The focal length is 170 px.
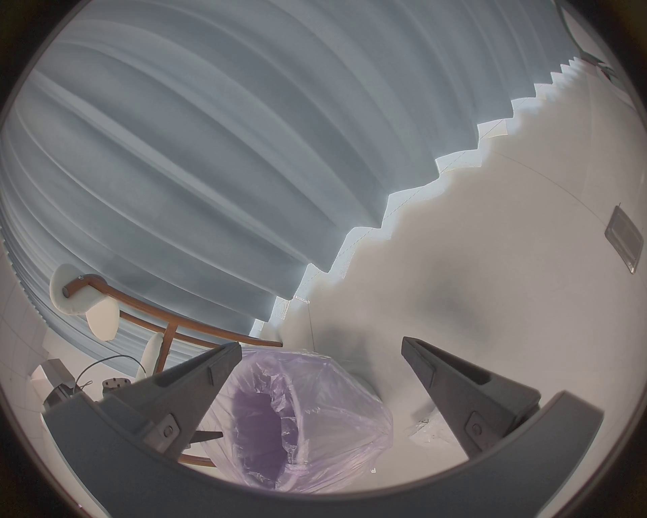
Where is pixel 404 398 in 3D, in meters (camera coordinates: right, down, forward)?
(0.163, 0.279, 0.271)

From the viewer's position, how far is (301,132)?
0.307 meters

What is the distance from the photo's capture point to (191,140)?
0.284m

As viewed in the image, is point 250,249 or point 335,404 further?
point 250,249

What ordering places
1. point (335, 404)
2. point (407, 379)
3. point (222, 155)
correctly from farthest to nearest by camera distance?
point (222, 155) → point (407, 379) → point (335, 404)

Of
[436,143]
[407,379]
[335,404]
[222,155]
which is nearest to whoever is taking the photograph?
[335,404]

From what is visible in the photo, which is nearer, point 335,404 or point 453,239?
point 335,404

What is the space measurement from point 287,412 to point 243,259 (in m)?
0.447

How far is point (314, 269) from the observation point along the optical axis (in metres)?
0.646

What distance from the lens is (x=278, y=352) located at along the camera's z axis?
0.211 meters

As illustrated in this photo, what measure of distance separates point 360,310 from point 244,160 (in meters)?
0.483

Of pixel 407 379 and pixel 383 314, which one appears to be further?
pixel 383 314

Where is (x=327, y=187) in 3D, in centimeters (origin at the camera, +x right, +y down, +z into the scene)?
(1.1, -18.8, 44.0)

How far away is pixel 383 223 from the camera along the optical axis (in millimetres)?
519

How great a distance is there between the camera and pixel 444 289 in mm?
318

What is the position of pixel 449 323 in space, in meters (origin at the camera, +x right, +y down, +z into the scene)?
(0.247, 0.126, 0.285)

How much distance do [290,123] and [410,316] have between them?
0.475m

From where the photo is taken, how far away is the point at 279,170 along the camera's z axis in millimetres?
423

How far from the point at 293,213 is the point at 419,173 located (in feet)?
1.232

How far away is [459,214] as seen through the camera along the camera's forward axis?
0.346m

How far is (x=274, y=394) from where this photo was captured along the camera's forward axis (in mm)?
171

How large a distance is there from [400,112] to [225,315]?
900 millimetres

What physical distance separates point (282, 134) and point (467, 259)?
47.0 cm
